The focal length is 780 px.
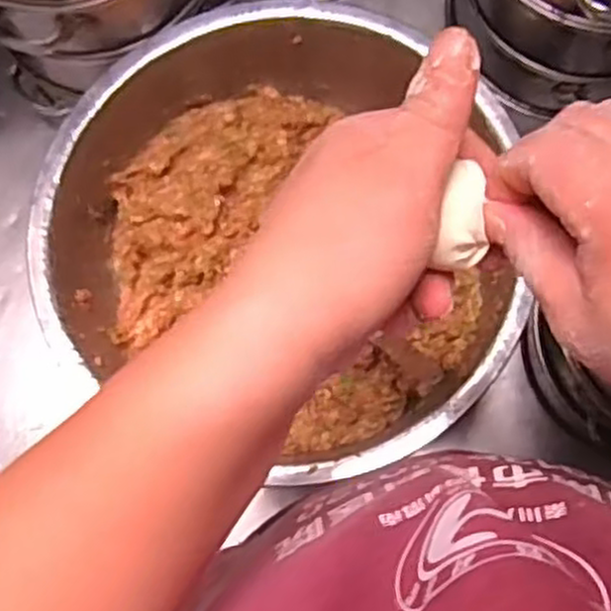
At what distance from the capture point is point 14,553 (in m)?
0.253

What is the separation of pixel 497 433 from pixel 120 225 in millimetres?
343

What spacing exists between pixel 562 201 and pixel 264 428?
122mm

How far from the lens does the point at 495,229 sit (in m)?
0.286

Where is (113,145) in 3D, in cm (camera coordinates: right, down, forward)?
(-14.1, -11.8, 60.4)

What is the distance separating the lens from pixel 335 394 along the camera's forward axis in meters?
0.575

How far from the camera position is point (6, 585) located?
0.251m

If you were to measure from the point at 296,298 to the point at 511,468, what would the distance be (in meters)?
0.177

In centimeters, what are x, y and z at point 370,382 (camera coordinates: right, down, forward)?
(5.0, 5.9, 57.6)

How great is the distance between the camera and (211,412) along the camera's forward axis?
247 millimetres

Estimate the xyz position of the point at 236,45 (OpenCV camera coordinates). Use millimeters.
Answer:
(-50, -195, 606)

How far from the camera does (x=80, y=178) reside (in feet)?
1.901

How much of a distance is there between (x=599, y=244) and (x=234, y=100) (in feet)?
1.512

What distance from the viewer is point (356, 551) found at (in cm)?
31.7

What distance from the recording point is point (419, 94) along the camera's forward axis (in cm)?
26.3

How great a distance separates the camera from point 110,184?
620 millimetres

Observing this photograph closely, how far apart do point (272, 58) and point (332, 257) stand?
0.405 metres

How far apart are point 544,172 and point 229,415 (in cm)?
12.8
